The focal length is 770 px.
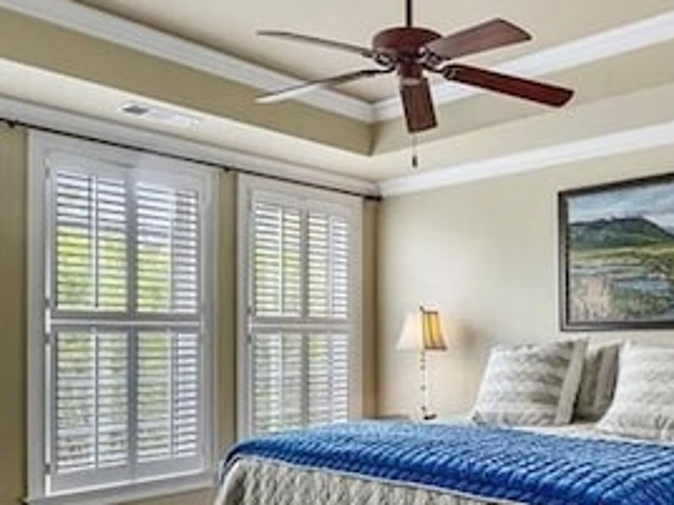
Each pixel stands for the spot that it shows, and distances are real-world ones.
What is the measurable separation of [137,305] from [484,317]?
2.14m

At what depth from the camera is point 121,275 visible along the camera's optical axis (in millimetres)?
4436

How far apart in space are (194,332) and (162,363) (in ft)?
0.88

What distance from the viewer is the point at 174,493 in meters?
4.53

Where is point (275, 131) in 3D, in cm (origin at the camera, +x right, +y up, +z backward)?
(-32, 65, -454)

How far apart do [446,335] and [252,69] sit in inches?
82.9

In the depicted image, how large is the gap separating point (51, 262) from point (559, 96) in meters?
2.71

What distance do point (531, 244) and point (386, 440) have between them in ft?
7.37

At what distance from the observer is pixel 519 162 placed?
16.0ft

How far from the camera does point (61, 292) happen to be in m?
4.23

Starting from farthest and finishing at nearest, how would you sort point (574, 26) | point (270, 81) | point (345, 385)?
1. point (345, 385)
2. point (270, 81)
3. point (574, 26)

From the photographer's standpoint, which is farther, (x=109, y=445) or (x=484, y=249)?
(x=484, y=249)

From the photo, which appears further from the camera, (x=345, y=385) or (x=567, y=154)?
(x=345, y=385)

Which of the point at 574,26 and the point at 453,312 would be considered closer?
the point at 574,26

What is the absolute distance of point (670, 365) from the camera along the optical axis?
11.1ft

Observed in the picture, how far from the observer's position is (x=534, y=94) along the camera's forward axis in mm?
2870

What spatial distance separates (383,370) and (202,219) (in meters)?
1.78

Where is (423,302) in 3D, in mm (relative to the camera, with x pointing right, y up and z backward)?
(626, -365, -5433)

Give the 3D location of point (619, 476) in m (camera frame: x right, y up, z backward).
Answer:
(0.86, -0.68, -2.20)

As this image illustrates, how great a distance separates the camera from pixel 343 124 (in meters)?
4.88

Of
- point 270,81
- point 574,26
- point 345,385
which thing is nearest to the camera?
point 574,26

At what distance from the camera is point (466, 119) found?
14.5 ft

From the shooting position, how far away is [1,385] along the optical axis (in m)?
4.01
